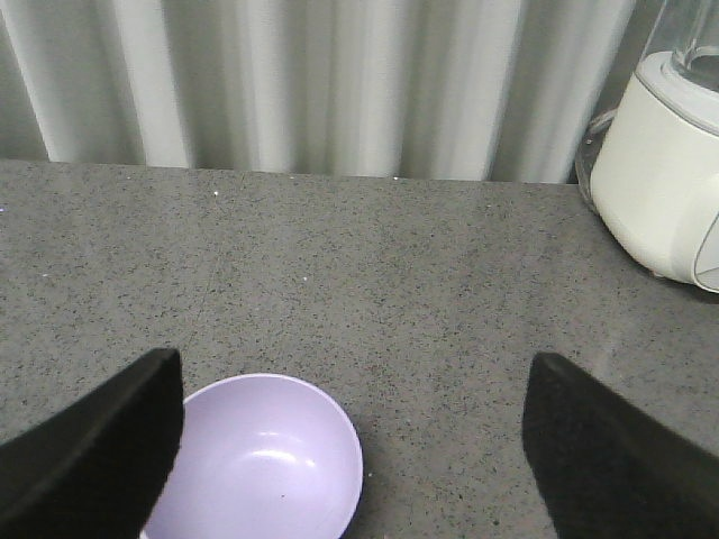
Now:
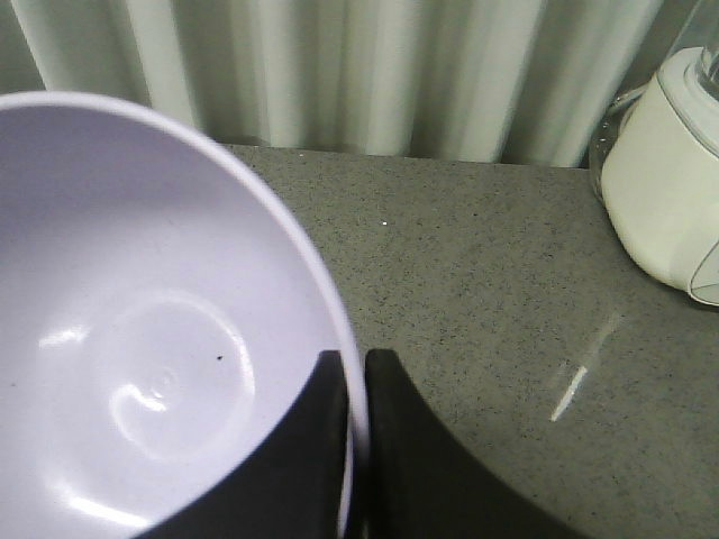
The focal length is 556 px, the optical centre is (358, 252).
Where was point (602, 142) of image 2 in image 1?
[588, 156]
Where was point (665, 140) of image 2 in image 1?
[651, 128]
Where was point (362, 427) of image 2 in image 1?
moved
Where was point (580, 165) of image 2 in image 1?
[568, 181]
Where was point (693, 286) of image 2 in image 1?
[697, 271]
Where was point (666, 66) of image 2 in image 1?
[643, 65]
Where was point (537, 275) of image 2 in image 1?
[537, 276]
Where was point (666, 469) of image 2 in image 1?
hidden
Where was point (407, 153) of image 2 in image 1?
[397, 175]
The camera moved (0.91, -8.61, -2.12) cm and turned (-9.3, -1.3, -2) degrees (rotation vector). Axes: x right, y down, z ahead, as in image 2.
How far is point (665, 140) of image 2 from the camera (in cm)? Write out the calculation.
In image 1: (651, 128)
Lens distortion: small
Without the rotation = (651, 128) rotated by (9.3, 1.3, 2) degrees = (689, 38)
Shift in y = 38 - 140 = -102 px
Pixels from centre = 38 - 252 = -214 px
Depth = (focal length * move down - pixels from centre * move ahead) / shift = (556 * (-8.61) - (-214) * (-2.12)) / (-102) = (-4787.16 - 453.68) / (-102) = -5240.84 / (-102) = 51.4 cm
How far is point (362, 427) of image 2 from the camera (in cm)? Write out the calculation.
In image 1: it moved, so can't triangulate
Depth ~ 10.4 cm
